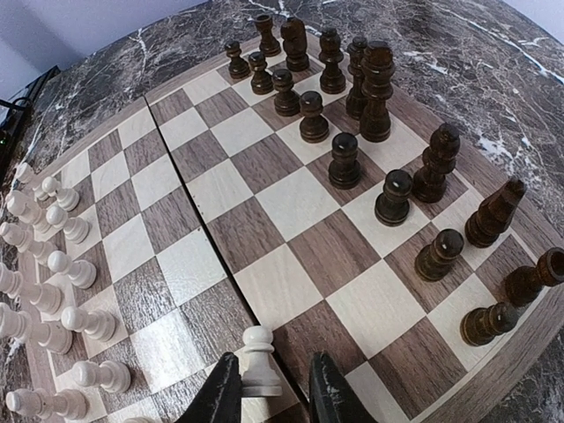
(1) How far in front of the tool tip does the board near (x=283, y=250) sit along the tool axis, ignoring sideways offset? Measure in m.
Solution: around 0.049m
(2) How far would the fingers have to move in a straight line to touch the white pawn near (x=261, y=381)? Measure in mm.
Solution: around 7mm
